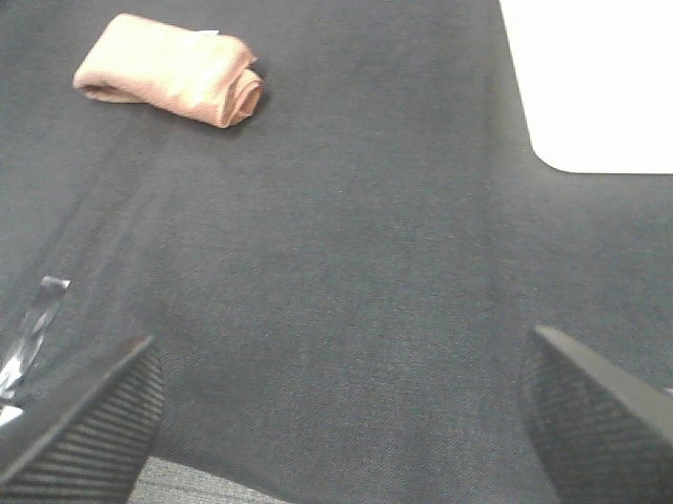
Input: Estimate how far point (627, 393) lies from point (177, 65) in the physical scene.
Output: 0.473 m
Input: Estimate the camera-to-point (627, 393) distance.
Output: 0.087 m
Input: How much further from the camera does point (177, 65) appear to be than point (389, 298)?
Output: 0.095 m
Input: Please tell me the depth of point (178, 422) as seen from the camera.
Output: 0.340 m
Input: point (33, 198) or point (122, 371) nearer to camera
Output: point (122, 371)
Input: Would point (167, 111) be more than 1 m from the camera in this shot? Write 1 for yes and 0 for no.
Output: 0
